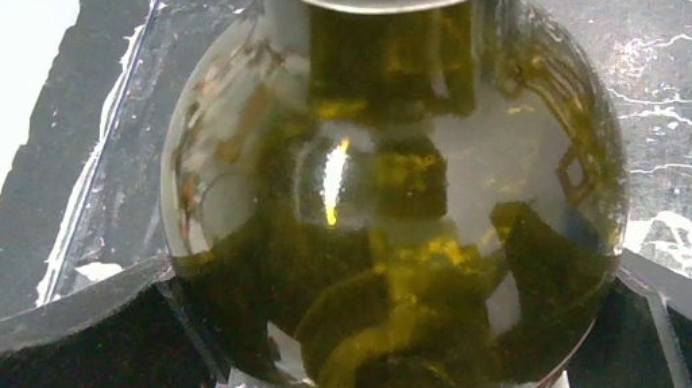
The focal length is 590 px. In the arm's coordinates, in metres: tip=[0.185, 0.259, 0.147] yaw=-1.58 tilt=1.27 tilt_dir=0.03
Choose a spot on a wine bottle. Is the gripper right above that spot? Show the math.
Wine bottle: pixel (393, 170)
Going straight down, the gripper lands at: (401, 224)
Error right in the picture ≈ 0.010 m
Error up in the picture ≈ -0.013 m (measured in the arm's xy plane; from this camera angle, the point appears above the landing spot)
Picture right, in the arm's axes = (cos(yaw), sin(yaw)) = (cos(-1.58), sin(-1.58)) = (-0.009, -1.000)
Picture up, in the arm's axes = (-sin(yaw), cos(yaw)) = (1.000, -0.009)
Move = error right * picture right + error up * picture up = 0.010 * (-0.009, -1.000) + (-0.013) * (1.000, -0.009) = (-0.013, -0.010) m
Goal = tip + move = (0.185, 0.259) + (-0.013, -0.010) = (0.172, 0.249) m
Distance to move = sqrt((-0.013)^2 + (-0.010)^2) = 0.016 m
Lined up (within 0.02 m)? 0.016 < 0.02, so yes
